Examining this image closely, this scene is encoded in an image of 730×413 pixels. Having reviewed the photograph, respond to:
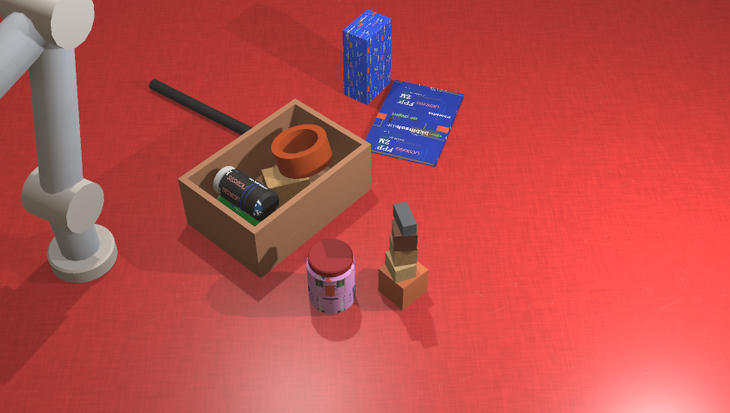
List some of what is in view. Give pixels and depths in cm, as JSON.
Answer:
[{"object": "jar", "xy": [245, 193], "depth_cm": 158.4}]

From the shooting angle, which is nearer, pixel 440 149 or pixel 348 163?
pixel 348 163

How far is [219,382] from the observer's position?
1.454 m

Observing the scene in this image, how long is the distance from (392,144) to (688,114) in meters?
0.645

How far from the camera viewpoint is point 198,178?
1.631m

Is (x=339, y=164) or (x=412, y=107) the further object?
(x=412, y=107)

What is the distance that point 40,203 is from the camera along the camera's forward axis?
4.856 ft

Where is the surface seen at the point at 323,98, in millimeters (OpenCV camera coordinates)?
(-91, -236, 1944)

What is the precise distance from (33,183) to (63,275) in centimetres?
18.8

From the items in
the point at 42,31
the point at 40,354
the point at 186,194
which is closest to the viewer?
the point at 42,31

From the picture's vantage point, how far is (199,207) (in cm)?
161.2

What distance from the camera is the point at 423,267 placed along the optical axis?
1.540 meters

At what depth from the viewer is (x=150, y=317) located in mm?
1542

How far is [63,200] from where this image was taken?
4.801 feet

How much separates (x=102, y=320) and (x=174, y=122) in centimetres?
51.7

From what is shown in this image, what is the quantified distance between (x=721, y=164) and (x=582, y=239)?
14.69 inches

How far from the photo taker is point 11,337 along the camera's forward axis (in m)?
1.515

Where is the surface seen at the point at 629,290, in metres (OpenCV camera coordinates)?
(0.470, 0.149, 1.582)
